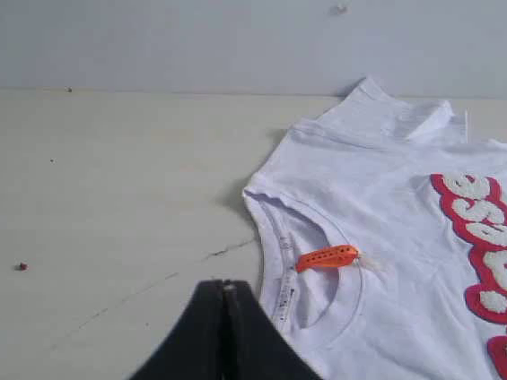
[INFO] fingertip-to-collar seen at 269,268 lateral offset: 3.9 centimetres right
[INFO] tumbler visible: no
